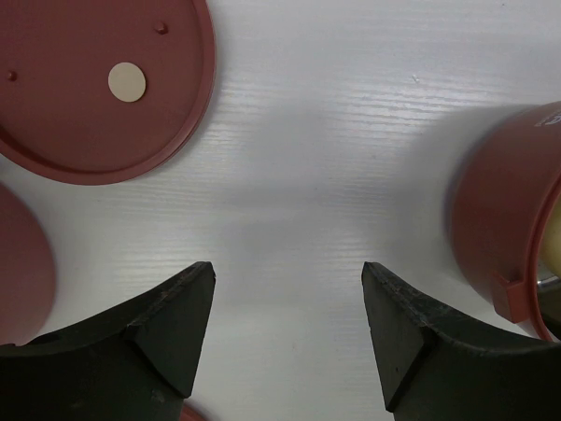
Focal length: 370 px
Which half of the photo should I crop off to remove the red lid @ column 28, row 273, left or right?
Answer:
left
After exchanging the two side halves of this picture, would the left half contain the dark-red round lid @ column 67, row 128?
Answer:
no
